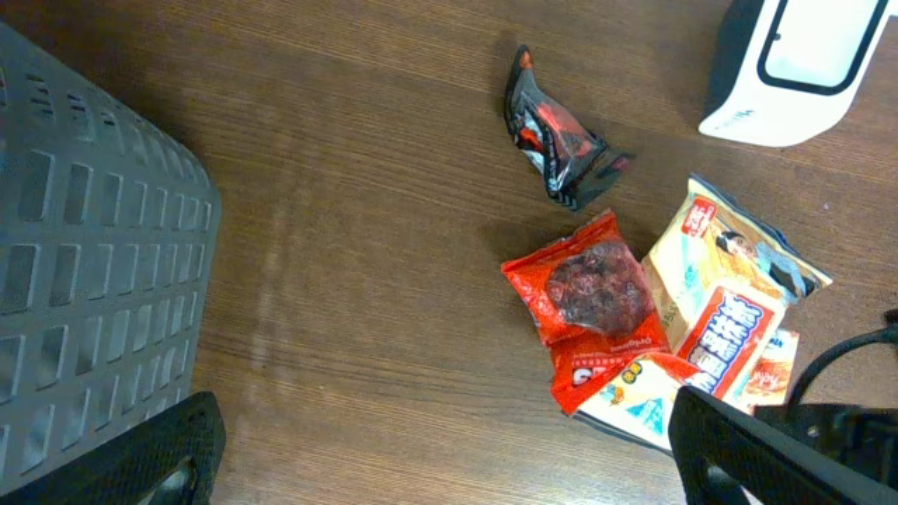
[request] After the wrist spins the camera 180 degrees about its viewing axis, where does the grey gridded bin at x=110, y=209 appear, left or right?
[reply] right
[request] In a per-half count of items, which half's total, left or right, does the grey gridded bin at x=110, y=209 add to?
[reply] left
